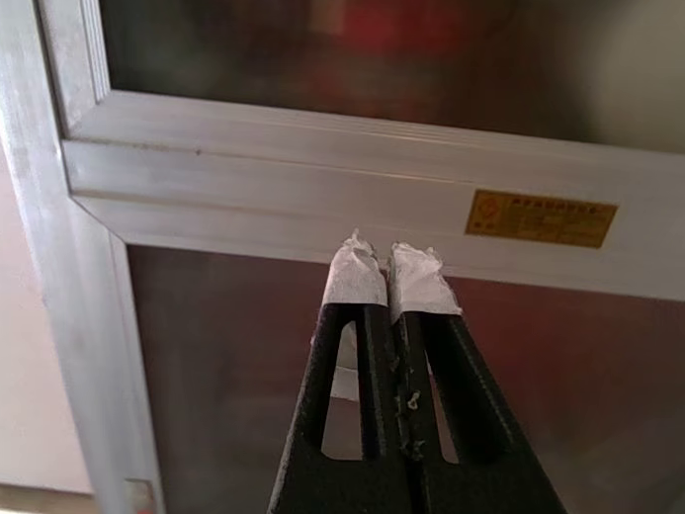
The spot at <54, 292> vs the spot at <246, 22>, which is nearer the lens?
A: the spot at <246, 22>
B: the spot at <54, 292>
A
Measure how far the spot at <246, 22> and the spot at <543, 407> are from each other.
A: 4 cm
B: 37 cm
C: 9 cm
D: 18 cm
B
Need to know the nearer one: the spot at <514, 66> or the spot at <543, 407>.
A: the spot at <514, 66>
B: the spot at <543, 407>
A
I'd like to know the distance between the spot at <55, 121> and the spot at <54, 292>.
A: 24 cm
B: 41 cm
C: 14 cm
C
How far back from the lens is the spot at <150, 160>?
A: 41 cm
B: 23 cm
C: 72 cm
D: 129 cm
A
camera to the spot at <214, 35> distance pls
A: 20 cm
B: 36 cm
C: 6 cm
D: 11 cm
B
